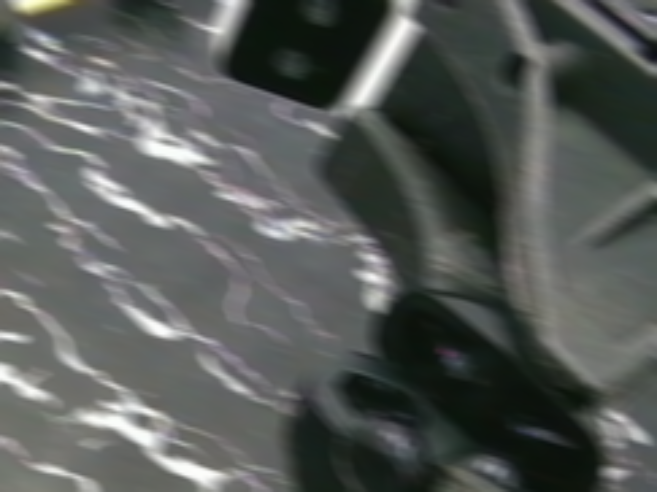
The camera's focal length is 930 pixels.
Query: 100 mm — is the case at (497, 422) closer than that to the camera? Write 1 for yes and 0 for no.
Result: 0
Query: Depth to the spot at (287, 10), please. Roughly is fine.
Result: 272 mm
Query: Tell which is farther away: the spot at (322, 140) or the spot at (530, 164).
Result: the spot at (322, 140)
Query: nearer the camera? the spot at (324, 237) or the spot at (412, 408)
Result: the spot at (412, 408)
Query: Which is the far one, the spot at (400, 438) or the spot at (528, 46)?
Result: the spot at (528, 46)
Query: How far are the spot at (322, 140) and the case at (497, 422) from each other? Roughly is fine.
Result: 409 mm
